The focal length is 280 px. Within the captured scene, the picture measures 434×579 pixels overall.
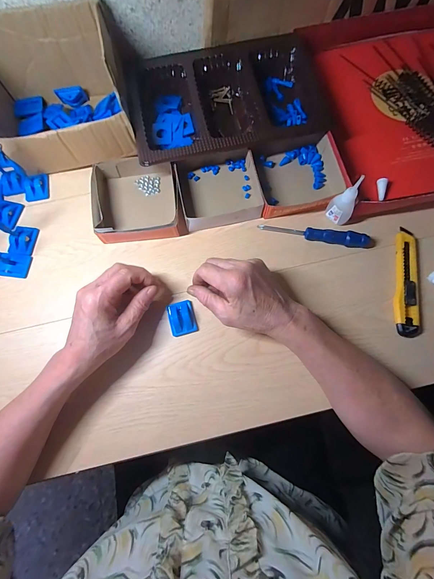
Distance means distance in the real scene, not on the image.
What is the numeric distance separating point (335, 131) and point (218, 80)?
0.215 metres

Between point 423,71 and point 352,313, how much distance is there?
1.487 ft

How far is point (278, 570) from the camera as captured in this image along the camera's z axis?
23.8 cm

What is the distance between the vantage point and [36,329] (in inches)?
15.46

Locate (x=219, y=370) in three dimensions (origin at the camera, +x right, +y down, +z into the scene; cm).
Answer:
(0.3, 10.9, 37.3)

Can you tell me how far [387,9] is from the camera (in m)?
0.491

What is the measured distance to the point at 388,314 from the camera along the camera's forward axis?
0.384 metres

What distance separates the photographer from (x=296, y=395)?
357 mm

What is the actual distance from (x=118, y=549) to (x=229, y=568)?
0.114 meters

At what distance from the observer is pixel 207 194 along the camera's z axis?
446 mm

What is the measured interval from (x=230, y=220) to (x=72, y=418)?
34.2 cm

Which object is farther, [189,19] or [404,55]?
[404,55]

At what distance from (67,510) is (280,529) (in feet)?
3.282

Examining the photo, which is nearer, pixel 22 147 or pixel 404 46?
pixel 22 147

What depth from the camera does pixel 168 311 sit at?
15.22 inches

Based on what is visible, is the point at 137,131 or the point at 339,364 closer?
the point at 339,364

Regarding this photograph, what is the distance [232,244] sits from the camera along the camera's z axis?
428mm

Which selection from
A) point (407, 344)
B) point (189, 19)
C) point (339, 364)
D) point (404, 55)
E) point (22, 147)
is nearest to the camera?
point (339, 364)

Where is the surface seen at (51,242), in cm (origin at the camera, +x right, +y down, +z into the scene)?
(-25.1, -7.1, 43.3)

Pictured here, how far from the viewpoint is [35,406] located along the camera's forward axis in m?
0.306

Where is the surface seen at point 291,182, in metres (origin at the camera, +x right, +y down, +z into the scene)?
(0.118, -0.170, 0.454)

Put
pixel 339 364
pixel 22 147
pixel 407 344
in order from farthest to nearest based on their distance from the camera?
1. pixel 22 147
2. pixel 407 344
3. pixel 339 364

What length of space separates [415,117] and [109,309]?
1.829ft
